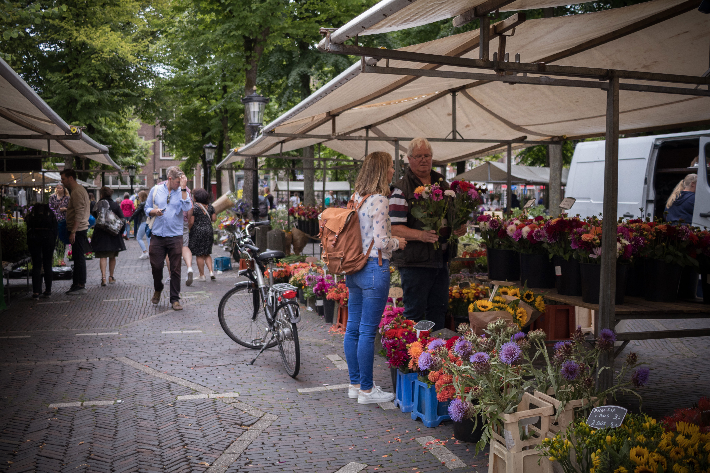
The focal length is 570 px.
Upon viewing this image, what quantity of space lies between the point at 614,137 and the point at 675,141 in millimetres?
6950

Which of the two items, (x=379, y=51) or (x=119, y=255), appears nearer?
(x=379, y=51)

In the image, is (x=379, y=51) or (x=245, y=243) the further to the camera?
(x=245, y=243)

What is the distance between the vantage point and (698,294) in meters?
6.10

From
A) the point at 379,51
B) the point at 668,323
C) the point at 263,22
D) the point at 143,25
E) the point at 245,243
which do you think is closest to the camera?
the point at 379,51

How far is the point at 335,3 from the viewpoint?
1789cm

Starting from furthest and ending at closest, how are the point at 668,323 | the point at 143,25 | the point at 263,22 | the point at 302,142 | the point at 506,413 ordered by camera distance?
the point at 143,25
the point at 263,22
the point at 302,142
the point at 668,323
the point at 506,413

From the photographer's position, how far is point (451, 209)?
454 centimetres

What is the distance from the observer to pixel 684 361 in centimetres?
586

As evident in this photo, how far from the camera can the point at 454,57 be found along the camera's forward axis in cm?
329

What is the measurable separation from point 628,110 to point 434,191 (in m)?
2.98

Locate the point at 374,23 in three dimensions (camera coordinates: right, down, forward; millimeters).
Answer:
(102, -1093, 2939)

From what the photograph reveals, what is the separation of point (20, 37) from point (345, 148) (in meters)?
11.9

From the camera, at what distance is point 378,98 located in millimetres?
6098

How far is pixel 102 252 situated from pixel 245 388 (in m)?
7.06

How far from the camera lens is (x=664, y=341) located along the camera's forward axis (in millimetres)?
6719

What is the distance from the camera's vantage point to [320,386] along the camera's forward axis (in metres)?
5.04

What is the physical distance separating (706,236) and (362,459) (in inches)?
111

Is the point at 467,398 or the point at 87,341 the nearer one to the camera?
the point at 467,398

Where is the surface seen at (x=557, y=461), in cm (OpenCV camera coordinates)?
(91, 101, 257)

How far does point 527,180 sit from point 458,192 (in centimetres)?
1713

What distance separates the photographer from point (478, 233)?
18.9 meters

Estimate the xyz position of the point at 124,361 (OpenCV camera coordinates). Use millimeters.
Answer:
(-2354, 1282, 5863)
